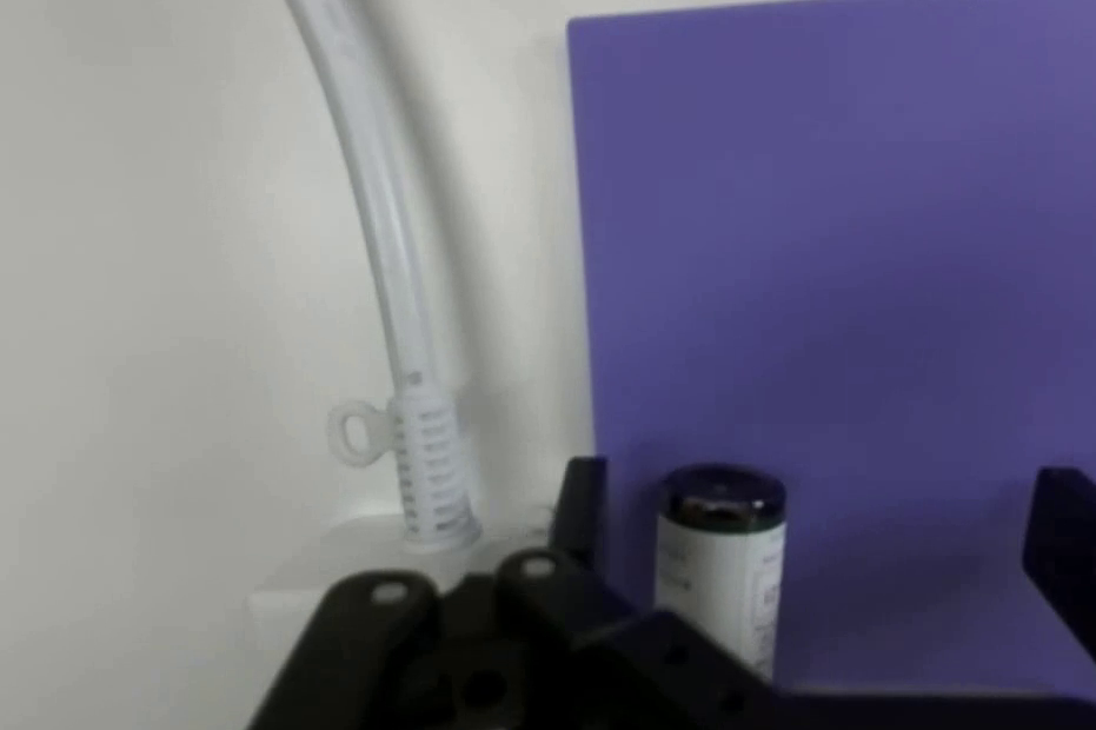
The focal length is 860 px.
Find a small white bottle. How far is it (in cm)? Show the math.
Pixel: (719, 546)
Opposite edges: (656, 567), (782, 574)
Size in pixels = sqrt((782 - 656)**2 + (574 - 567)**2) = 126 px
Real size ~ 2.3 cm
Distance from the camera = focal length * real size / size in pixels = 860 * 2.3 / 126 = 15.7 cm
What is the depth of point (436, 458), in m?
0.16
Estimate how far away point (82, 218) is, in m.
0.18
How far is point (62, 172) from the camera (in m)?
0.18
